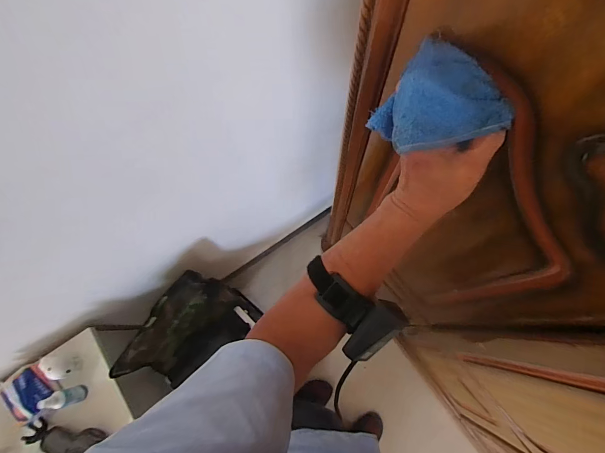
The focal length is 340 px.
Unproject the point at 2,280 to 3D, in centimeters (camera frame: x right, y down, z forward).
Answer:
(-58.7, 10.5, 66.3)

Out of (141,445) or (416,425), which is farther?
(416,425)

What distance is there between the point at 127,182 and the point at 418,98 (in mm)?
844

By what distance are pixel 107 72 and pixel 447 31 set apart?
727mm

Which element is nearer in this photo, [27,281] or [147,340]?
[27,281]

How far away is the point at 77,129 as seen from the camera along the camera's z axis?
2.382 feet

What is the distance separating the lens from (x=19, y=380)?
0.860 metres

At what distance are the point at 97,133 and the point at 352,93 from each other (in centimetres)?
63.1

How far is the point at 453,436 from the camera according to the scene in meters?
1.541

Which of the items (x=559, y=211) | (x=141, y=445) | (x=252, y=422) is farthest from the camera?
(x=559, y=211)

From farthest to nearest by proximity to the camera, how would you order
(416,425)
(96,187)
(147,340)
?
(416,425) > (147,340) > (96,187)

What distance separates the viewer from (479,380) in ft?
2.703

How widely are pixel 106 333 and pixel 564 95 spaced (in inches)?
44.59

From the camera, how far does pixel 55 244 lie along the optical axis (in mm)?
753

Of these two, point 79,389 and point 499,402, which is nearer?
point 499,402

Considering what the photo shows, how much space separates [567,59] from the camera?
22.1cm

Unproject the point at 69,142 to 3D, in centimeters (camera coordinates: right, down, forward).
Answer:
(-49.5, -17.8, 72.0)

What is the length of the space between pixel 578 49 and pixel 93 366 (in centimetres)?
117.5

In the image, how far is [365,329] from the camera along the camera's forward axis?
351mm

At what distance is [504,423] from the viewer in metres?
0.803

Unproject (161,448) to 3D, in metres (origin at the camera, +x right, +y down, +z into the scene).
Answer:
(-0.096, 0.152, 0.231)

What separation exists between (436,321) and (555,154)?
25.43 inches

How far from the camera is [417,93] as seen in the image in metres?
0.284
